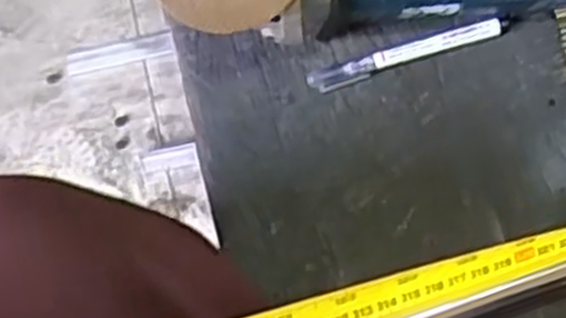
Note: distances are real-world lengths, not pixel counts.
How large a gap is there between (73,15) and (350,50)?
52.8 centimetres

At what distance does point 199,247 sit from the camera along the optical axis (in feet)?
1.471

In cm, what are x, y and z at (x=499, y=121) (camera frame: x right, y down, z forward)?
(13.9, -2.4, 55.1)

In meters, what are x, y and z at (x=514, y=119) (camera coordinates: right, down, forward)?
(0.149, -0.025, 0.550)

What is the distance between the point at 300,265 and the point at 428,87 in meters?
0.140

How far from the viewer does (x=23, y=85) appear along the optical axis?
3.317ft

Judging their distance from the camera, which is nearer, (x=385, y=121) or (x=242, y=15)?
(x=242, y=15)

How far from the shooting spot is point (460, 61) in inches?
22.01

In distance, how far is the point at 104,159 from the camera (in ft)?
3.228

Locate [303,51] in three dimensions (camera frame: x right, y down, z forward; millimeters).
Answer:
(14, -70, 575)

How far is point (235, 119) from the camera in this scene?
570mm

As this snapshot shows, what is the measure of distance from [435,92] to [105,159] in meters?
0.515

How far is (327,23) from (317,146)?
8.3cm

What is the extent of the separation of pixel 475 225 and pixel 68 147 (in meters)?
0.572

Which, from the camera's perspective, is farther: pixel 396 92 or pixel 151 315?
pixel 396 92

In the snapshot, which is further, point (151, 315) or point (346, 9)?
point (346, 9)

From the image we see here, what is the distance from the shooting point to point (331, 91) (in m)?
0.563

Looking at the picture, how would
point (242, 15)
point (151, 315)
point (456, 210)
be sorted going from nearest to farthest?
point (151, 315) → point (242, 15) → point (456, 210)

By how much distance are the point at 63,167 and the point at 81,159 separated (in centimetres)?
2.1

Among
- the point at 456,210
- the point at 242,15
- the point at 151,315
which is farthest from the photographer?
the point at 456,210

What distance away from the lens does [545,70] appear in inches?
21.80

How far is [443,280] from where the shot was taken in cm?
34.6

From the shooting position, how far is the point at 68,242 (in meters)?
0.369
